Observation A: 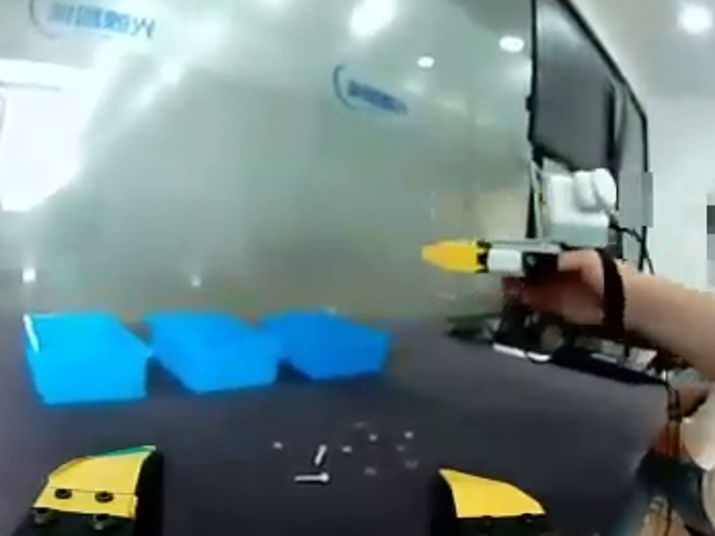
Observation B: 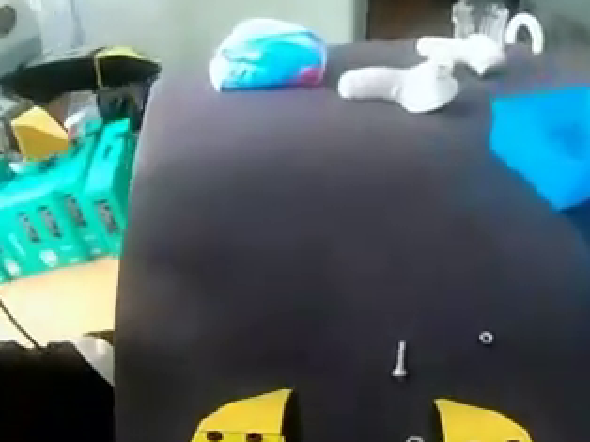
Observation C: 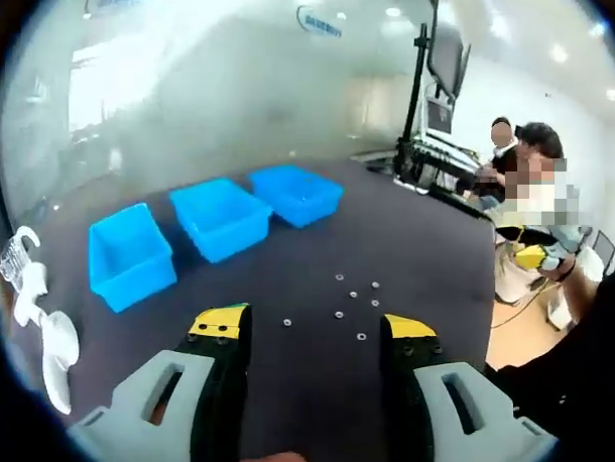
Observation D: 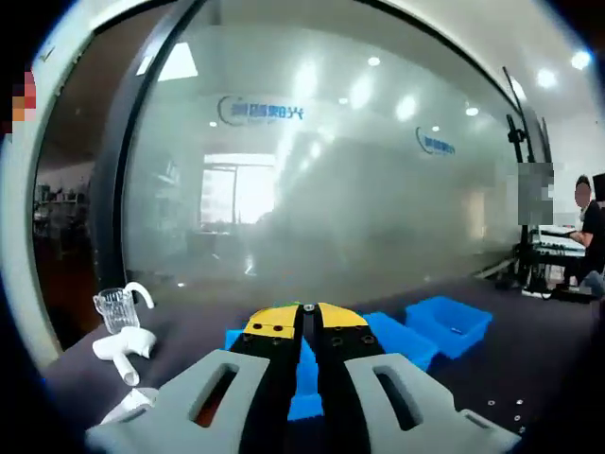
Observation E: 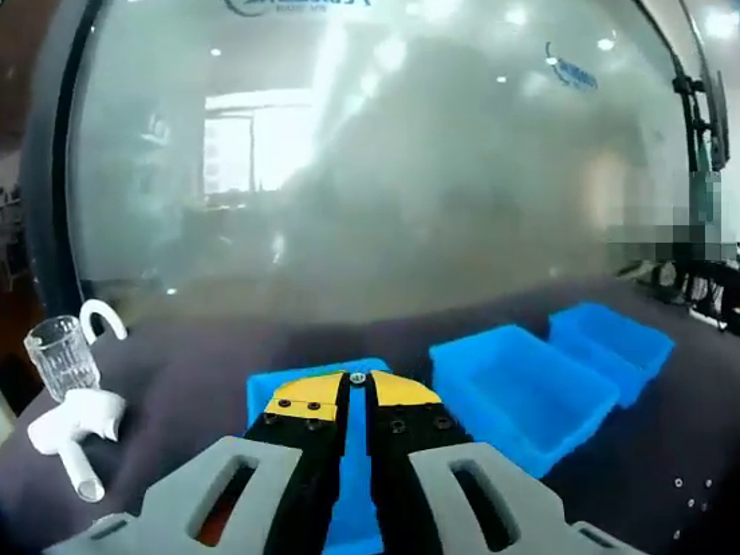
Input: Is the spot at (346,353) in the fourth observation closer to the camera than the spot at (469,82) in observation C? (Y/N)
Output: Y
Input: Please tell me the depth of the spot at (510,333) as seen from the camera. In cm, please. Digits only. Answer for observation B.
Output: 21.7
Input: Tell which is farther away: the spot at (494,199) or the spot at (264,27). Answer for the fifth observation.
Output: spot at (494,199)
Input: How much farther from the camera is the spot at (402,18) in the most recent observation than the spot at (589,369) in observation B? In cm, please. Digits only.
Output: 12.1
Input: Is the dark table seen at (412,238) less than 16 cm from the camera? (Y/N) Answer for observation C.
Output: N
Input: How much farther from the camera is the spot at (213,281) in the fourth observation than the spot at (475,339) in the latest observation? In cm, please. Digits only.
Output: 17.3
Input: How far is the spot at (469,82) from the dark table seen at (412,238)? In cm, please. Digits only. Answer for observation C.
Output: 350.7
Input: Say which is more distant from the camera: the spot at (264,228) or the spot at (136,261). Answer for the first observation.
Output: spot at (264,228)
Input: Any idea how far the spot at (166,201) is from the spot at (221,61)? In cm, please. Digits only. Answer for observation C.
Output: 37.6
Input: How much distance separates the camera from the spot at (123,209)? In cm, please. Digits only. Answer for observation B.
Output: 117.3
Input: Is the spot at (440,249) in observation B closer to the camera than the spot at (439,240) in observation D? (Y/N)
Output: Y
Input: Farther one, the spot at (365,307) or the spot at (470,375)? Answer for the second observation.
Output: spot at (365,307)
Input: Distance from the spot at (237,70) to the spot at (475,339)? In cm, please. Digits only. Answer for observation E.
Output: 45.4
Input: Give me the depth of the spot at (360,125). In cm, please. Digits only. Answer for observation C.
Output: 94.2
